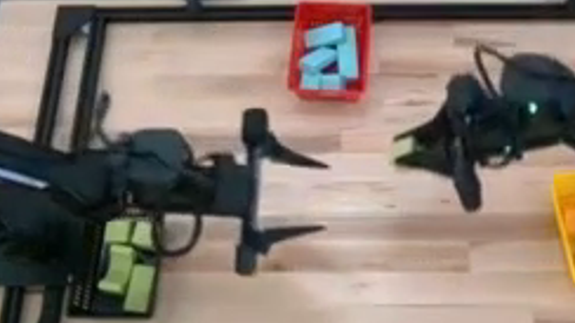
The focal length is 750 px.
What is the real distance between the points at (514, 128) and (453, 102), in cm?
8.0
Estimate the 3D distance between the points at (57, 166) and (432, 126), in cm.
42.4
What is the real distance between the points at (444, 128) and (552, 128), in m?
0.136
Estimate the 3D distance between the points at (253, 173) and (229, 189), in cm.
7.2
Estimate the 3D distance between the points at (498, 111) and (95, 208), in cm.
45.8
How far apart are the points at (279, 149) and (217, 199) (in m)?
0.102
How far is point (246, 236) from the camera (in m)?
0.819
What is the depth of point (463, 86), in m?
0.833
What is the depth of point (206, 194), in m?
0.821
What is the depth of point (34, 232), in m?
0.902
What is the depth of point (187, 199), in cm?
82.1
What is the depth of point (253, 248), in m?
0.811
